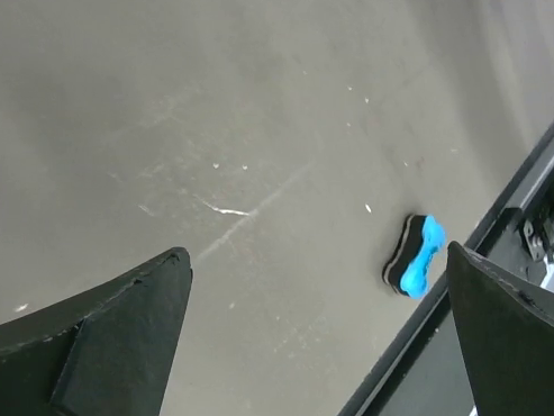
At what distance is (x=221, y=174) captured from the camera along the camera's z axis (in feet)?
0.947

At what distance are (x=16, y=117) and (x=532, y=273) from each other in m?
0.567

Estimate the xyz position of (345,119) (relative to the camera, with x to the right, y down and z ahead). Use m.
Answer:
(0.055, -0.071, 0.347)

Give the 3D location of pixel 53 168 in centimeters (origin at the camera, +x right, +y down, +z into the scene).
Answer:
(-11.5, -2.1, 23.4)

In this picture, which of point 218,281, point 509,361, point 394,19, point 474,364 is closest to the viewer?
point 509,361

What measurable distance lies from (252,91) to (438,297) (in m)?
0.285

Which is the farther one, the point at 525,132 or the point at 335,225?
the point at 525,132

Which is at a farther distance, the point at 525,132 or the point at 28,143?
the point at 525,132

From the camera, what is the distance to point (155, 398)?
123 mm

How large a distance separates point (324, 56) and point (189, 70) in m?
0.111

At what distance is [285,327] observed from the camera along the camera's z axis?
0.325m

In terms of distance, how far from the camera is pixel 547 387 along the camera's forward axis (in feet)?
0.256

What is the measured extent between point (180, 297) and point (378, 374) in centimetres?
29.9

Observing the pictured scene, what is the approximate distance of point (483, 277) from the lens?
0.113 m

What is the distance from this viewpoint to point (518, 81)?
1.649 feet

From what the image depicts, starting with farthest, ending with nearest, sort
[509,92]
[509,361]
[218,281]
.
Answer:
[509,92] > [218,281] > [509,361]

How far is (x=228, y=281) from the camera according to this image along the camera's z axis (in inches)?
11.66

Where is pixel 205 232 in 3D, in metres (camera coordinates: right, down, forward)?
(-0.045, 0.015, 0.284)

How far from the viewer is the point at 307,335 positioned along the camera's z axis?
0.337 meters

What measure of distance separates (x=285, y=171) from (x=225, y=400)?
0.162 meters

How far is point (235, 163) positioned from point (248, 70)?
0.208 ft

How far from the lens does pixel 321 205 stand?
338 mm

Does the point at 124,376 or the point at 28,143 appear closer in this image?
the point at 124,376
